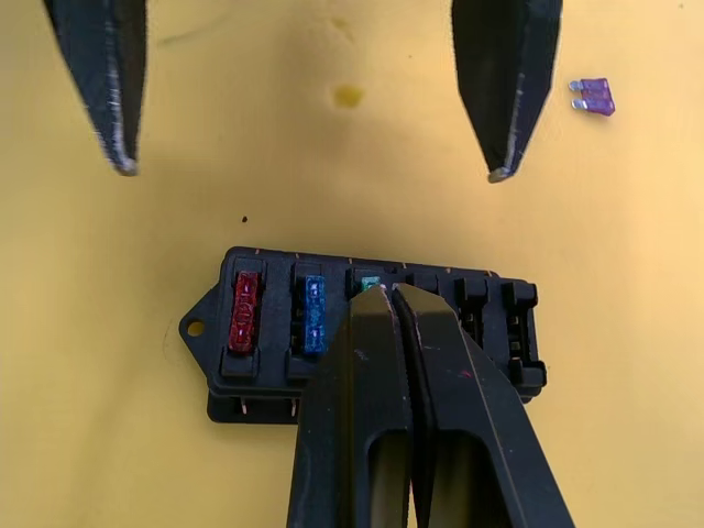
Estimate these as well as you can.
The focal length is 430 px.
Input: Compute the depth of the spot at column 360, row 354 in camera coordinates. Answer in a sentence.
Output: The spot at column 360, row 354 appears at a camera distance of 6.8 cm.
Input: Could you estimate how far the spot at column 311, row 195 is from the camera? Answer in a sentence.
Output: The distance from the camera to the spot at column 311, row 195 comes out to 14.9 cm.
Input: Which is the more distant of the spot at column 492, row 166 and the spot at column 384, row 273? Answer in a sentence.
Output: Out of the spot at column 492, row 166 and the spot at column 384, row 273, the one further from the camera is the spot at column 384, row 273.
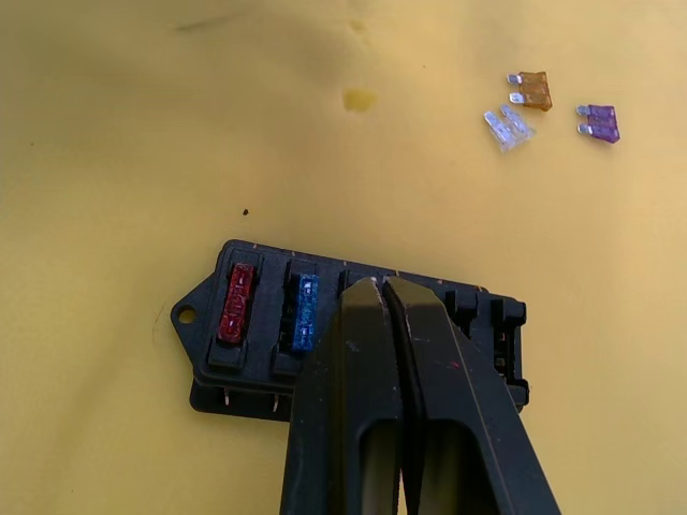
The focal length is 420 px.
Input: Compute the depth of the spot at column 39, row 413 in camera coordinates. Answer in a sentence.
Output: The spot at column 39, row 413 appears at a camera distance of 11.0 cm.
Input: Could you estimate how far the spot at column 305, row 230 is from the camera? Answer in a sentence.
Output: The distance from the camera to the spot at column 305, row 230 comes out to 14.4 cm.
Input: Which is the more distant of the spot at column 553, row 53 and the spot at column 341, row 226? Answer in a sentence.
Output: Out of the spot at column 553, row 53 and the spot at column 341, row 226, the one further from the camera is the spot at column 553, row 53.
